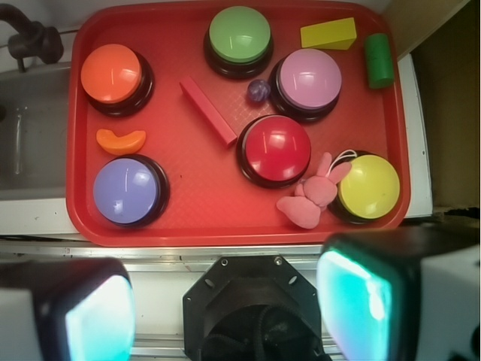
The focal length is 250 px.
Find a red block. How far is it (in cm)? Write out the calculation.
Position in the image: (208, 110)
Opposite edges: (183, 80), (233, 143)
Apparent span = sqrt((233 - 183)^2 + (143 - 80)^2) = 80 px
Physical span ≈ 9.4 cm
Distance from the camera = focal length * physical span / apparent span = 250 * 9.4 / 80 = 29.4 cm
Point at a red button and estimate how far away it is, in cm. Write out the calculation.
Position in the image: (273, 150)
Opposite edges: (237, 151), (310, 151)
Apparent span = 310 - 237 = 73 px
Physical span ≈ 8.1 cm
Distance from the camera = focal length * physical span / apparent span = 250 * 8.1 / 73 = 27.7 cm
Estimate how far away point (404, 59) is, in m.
0.312
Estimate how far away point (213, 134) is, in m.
0.300
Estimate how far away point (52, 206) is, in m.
0.306
